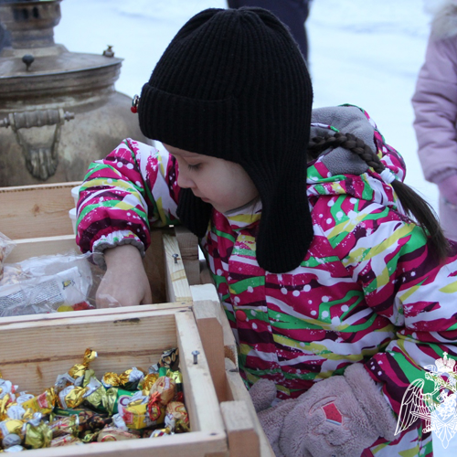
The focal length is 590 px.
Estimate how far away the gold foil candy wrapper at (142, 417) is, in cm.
79.8
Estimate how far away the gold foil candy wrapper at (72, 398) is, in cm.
84.2
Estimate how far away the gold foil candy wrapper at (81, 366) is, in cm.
87.2
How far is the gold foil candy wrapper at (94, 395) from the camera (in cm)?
83.6
